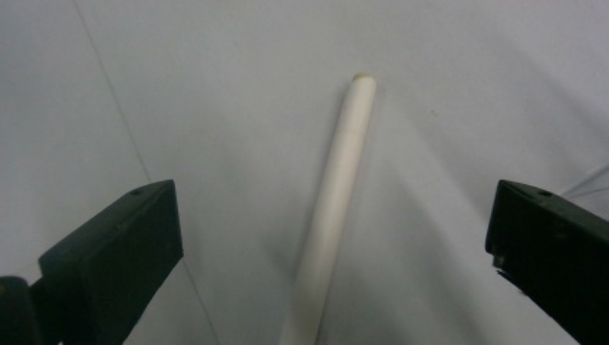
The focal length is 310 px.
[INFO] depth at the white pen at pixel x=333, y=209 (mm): 124
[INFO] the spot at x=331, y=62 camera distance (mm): 149
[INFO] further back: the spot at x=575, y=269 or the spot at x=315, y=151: spot at x=315, y=151
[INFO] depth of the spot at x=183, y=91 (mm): 148
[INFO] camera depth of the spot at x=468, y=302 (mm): 117
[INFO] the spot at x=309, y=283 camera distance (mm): 114
